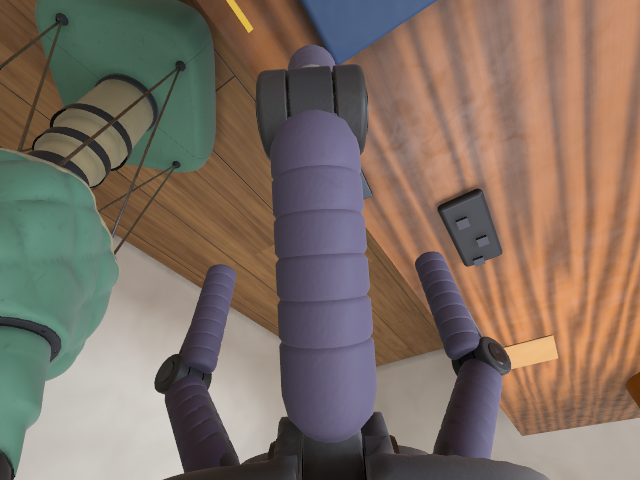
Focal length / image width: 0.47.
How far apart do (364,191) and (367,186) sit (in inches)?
0.43

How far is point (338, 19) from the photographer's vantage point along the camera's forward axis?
0.342 meters

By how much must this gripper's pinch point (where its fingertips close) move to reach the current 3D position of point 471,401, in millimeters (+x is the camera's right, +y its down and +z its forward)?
(45, 58, -37)

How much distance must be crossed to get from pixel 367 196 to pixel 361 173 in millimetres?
49

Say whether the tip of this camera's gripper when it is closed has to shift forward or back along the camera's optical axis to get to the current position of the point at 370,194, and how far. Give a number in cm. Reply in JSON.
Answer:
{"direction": "forward", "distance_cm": 40.3}

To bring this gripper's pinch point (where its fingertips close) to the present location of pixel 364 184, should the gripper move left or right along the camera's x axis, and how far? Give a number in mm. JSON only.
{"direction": "right", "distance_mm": 73}

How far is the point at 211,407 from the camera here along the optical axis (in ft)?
0.336

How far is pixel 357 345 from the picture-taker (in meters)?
0.041

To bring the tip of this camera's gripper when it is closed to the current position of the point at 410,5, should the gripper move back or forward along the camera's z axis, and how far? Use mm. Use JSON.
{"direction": "forward", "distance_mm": 203}

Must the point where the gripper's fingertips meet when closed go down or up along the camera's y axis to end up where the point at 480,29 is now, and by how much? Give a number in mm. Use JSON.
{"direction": "up", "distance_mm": 246}

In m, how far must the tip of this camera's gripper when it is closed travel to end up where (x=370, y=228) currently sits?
0.488

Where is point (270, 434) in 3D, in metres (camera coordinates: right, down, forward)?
(-0.315, 1.238, 1.989)

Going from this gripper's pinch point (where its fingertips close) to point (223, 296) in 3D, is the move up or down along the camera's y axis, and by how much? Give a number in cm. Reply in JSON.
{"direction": "down", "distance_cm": 3.4}

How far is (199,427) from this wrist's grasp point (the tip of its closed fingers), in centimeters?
8.4

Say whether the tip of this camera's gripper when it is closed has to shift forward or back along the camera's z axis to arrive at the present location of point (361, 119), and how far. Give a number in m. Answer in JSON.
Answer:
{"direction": "back", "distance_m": 0.088}

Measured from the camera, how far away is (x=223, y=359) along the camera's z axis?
1.911 metres

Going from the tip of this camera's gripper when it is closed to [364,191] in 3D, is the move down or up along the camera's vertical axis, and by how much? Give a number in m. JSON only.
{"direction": "up", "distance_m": 0.074}

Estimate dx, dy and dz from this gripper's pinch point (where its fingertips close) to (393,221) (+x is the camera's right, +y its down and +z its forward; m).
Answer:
(0.140, -0.027, 0.466)

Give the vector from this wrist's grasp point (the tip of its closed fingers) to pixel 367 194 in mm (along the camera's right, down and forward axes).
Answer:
(81, -69, 403)
